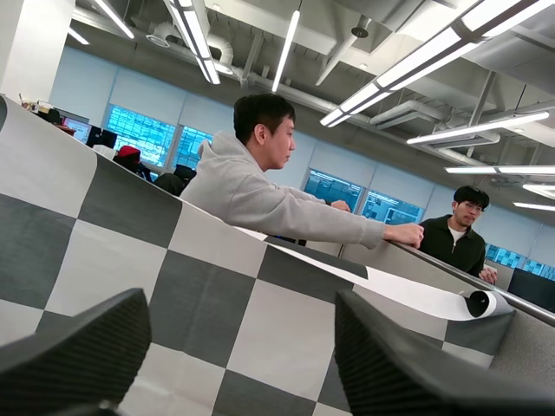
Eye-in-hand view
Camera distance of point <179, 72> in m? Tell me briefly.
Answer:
Around 5.09 meters.
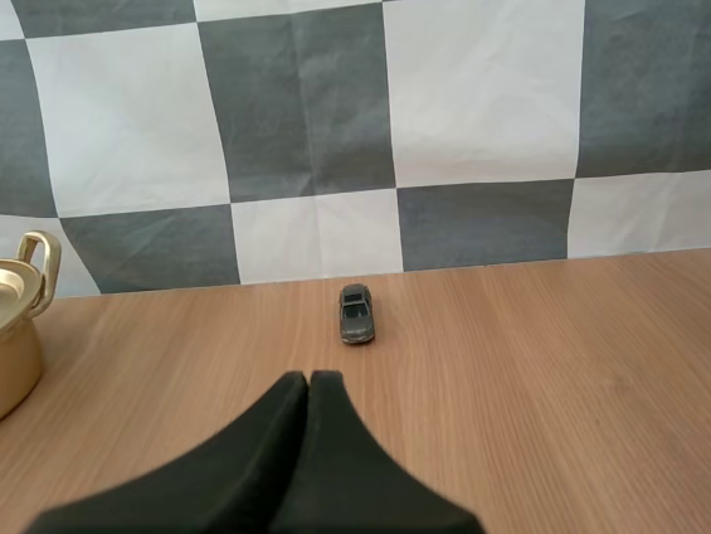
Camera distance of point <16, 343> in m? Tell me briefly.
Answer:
Around 0.33 meters.
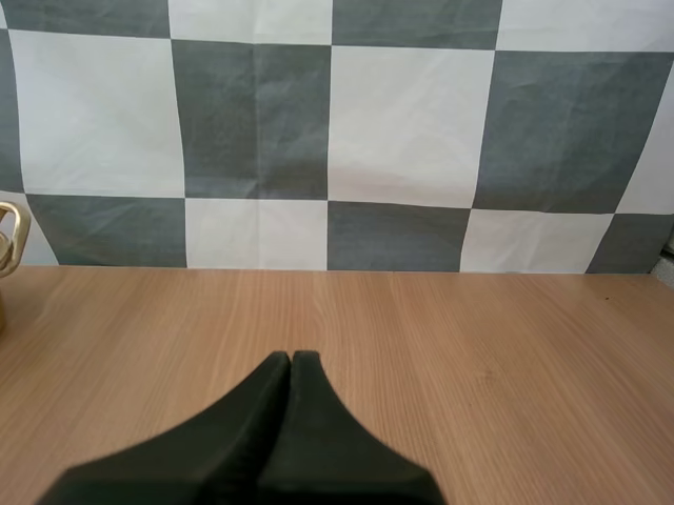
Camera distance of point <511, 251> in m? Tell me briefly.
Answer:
Around 0.47 meters.
